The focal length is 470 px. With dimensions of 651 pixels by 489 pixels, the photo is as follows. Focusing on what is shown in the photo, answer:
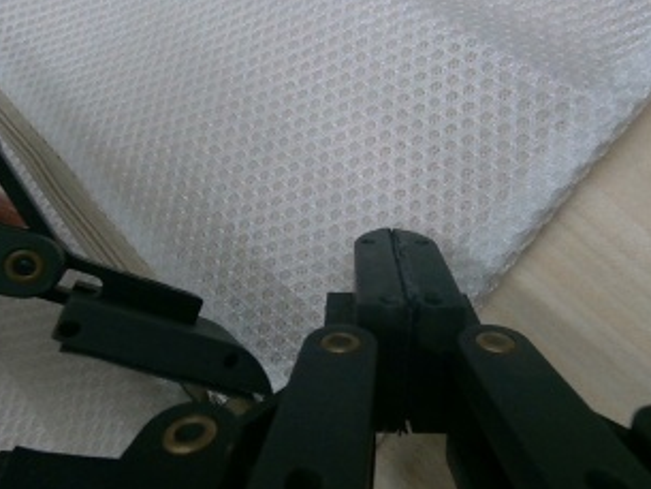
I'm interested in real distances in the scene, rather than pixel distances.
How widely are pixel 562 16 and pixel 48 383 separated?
17.2 cm

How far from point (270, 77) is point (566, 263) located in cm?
9.6

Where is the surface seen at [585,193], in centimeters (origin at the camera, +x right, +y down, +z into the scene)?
(6.1, -1.2, 10.4)

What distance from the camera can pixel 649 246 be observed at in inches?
3.85

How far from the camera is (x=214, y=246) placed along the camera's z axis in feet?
0.420

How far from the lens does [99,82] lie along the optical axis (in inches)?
6.21

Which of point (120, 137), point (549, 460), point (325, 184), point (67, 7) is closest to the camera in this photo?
point (549, 460)

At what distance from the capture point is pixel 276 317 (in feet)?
0.391

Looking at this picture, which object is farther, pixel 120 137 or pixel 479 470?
pixel 120 137

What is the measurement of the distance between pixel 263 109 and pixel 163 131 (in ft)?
0.109

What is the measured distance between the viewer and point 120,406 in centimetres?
12.7

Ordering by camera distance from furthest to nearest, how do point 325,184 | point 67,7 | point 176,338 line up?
point 67,7, point 325,184, point 176,338

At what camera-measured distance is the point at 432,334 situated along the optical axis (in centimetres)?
6.5

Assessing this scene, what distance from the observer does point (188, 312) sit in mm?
110

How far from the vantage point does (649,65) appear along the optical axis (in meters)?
0.105

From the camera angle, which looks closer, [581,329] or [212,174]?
[581,329]

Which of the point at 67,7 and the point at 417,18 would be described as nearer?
the point at 417,18

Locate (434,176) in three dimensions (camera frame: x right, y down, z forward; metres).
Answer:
(0.027, -0.017, 0.115)

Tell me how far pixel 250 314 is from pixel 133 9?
0.382 ft

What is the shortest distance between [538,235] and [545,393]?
0.063 m

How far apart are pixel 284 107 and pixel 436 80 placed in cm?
4.3

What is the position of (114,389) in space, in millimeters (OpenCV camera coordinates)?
(-57, 39, 129)

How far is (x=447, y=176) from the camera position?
11.4 centimetres
